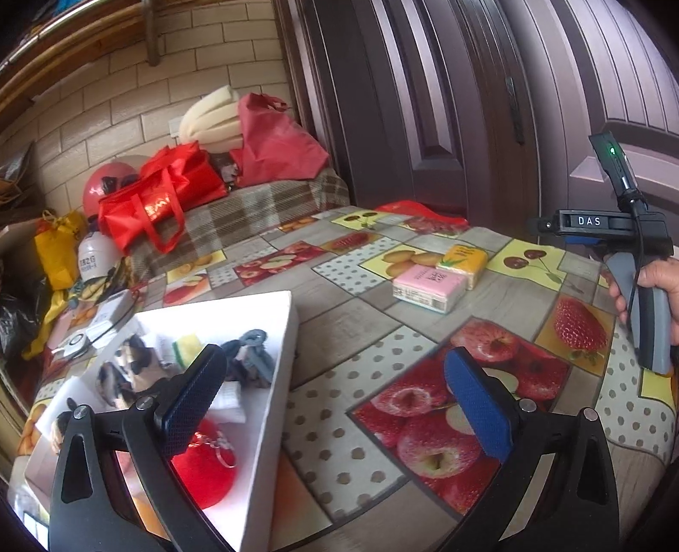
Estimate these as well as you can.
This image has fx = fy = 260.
(1) From this vantage point, how far off is the spot at (366, 459)?
(1) 2.6 inches
(2) 5.5 inches
Solution: 2
(2) i need the depth for the yellow sponge seen at (188, 345)
(1) 8.3 inches
(2) 4.1 inches
Solution: 1
(3) Please compute the straight-line distance between the yellow tissue pack seen at (462, 259) and the yellow sponge seen at (188, 345).
(1) 12.5 inches
(2) 17.8 inches
Solution: 1
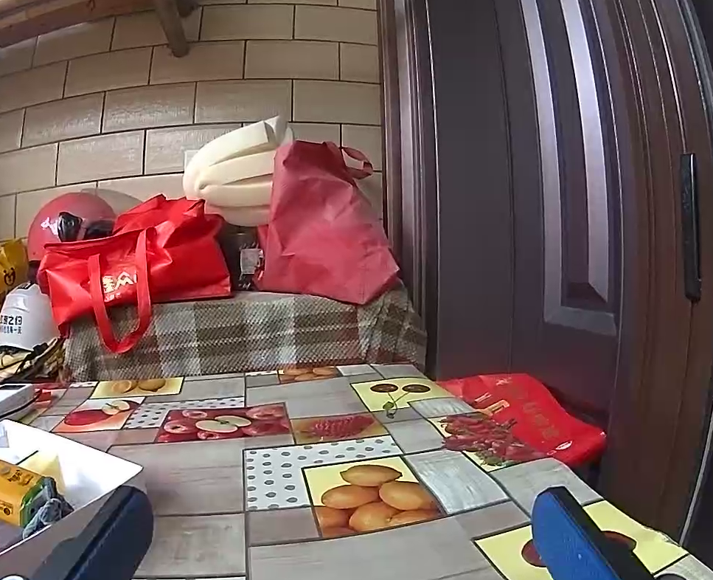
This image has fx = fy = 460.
(4) From this vantage point, how far off is the dark door seen at (605, 190)?
(1) 25.4 inches
(2) 103.1 inches
(3) 51.2 inches
(4) 12.6 inches
Solution: 1
(5) i need the depth for the tray seen at (104, 471)
(1) 6.8 inches
(2) 12.6 inches
(3) 3.7 inches
(4) 2.0 inches
Solution: 2
(6) Please compute the straight-line distance between the dark door seen at (605, 190) and the tray seen at (104, 471).
(1) 8.7 inches
(2) 30.0 inches
(3) 16.2 inches
Solution: 2
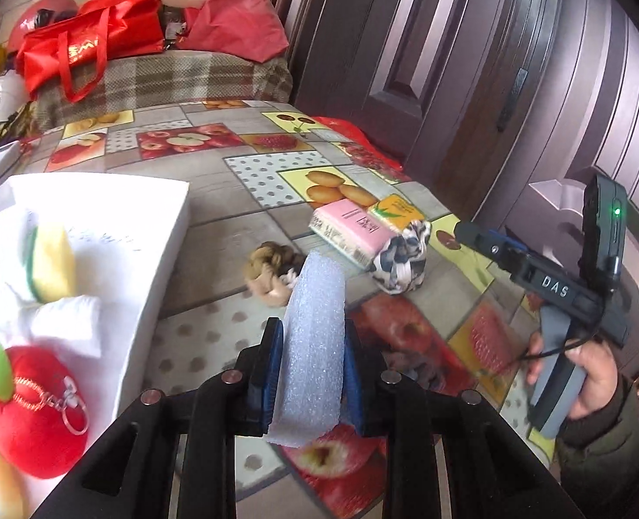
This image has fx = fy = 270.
(7) From this vantage point, how far off is the foam seen at (314, 349)?
(1) 5.6 inches
(2) 8.2 inches
(3) 11.9 inches
(4) 3.8 inches
Solution: 4
(8) i need the depth for the spot at (319, 243)
(1) 10.0 inches
(2) 4.6 inches
Solution: 1
(9) Please compute the straight-line distance between the box seen at (167, 248) and the foam seen at (314, 349).
(1) 8.4 inches
(2) 4.5 inches
(3) 2.4 inches
Solution: 2
